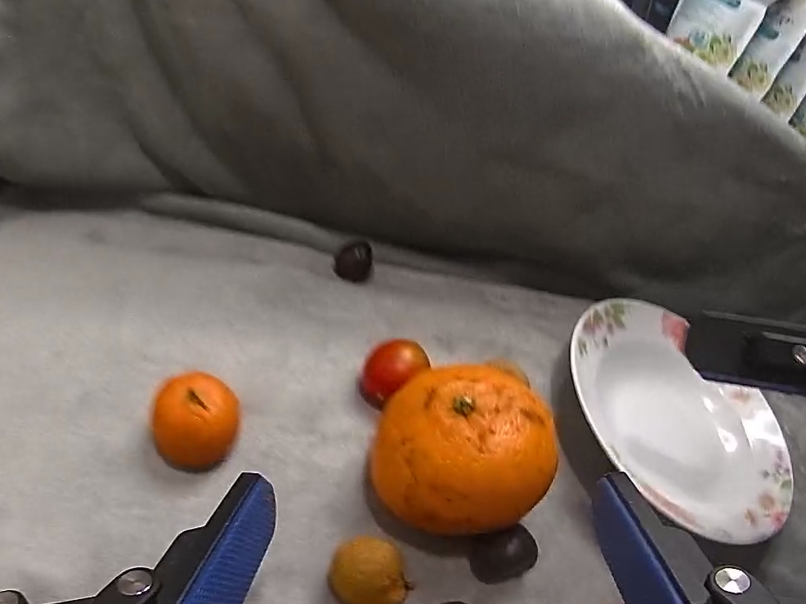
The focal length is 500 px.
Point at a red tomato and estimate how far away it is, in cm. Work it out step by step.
Location: (393, 369)
Edges: (359, 394), (417, 343)
Size in the image = sqrt((417 - 359)^2 + (394 - 343)^2) = 77 px
Real size: about 3.6 cm
Depth = focal length * real size / size in the image = 500 * 3.6 / 77 = 23.4 cm
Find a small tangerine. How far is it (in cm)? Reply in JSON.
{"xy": [197, 418], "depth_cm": 17.0}
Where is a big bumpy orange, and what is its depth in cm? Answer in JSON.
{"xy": [465, 449], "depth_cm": 16.9}
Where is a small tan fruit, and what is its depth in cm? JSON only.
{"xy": [367, 575], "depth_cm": 15.8}
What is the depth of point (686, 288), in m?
0.380
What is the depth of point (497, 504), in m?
0.169
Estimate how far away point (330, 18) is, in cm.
20.4
